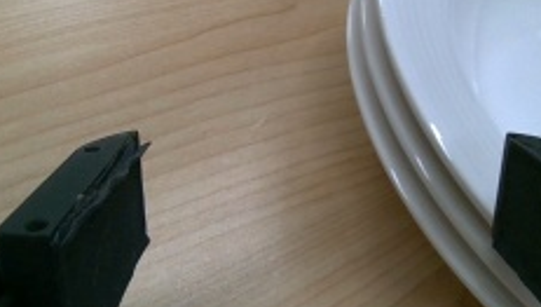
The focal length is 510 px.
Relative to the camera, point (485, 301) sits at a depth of 12.0 centimetres.
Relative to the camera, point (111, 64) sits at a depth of 17.0 centimetres.
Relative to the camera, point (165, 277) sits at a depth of 13.7 centimetres.
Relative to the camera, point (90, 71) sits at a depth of 16.6 centimetres.
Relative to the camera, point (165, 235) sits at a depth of 14.4 centimetres.
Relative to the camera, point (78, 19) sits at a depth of 17.7 centimetres.
